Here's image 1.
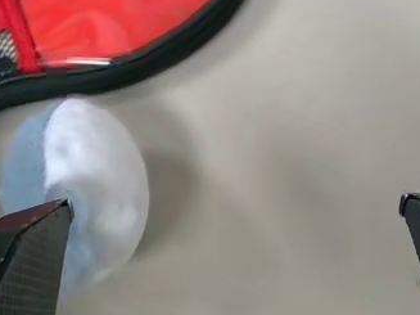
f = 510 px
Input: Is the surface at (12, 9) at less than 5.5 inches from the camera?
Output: no
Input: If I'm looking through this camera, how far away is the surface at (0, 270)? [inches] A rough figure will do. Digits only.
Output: 3
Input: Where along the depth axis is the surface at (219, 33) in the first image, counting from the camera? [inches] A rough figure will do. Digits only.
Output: 12
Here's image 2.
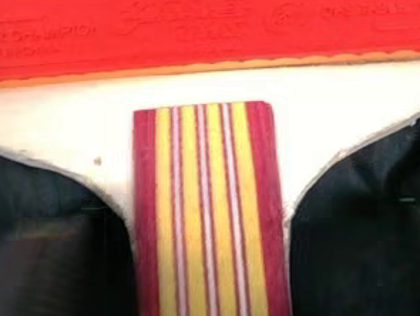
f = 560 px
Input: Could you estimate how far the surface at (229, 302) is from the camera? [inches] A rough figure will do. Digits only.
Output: 4
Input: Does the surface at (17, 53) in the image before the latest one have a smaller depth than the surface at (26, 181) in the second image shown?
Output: no
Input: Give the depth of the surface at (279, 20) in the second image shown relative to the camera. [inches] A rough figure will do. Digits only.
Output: 5
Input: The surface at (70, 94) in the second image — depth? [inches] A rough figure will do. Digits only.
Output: 4
